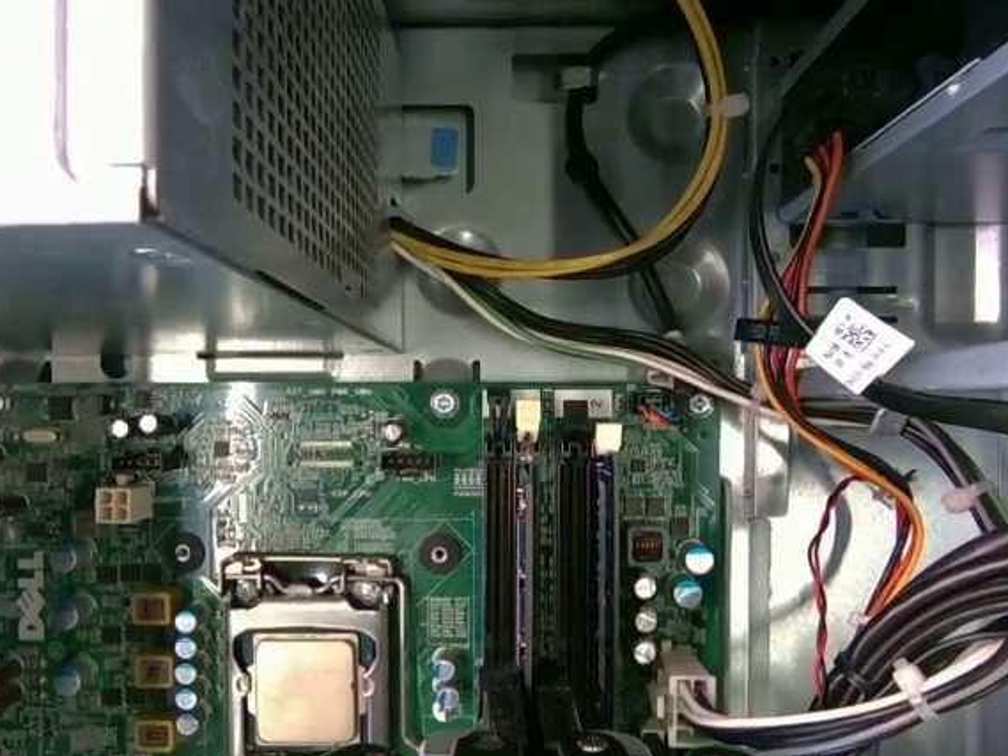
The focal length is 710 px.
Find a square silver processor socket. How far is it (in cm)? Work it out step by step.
Location: (303, 702)
Edges: (304, 632), (304, 748)
Span in pixels = 748 - 632 = 116 px
Physical span ≈ 3.3 cm
Depth = focal length × physical span / span in pixels = 710 × 3.3 / 116 = 20.2 cm
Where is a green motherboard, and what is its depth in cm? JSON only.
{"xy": [193, 588], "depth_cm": 20.3}
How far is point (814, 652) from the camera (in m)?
0.210
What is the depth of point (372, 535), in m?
0.202
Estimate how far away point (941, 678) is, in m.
0.133
